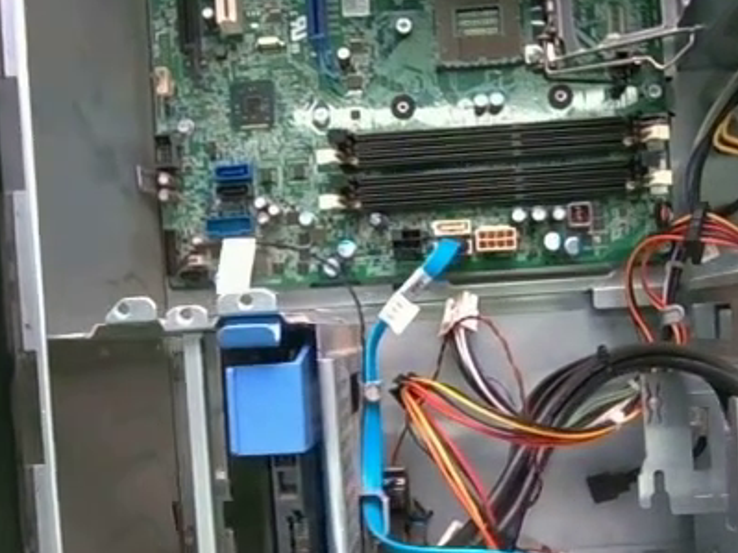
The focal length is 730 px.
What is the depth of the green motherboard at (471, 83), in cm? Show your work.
Real size ≈ 24.3 cm
Edge pixels: (154, 83), (664, 83)
Apparent size = 664 - 154 = 510 px
Depth = focal length · real size / apparent size = 730 · 24.3 / 510 = 34.8 cm
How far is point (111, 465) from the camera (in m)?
0.292
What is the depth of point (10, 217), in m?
0.202
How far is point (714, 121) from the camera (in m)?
0.331
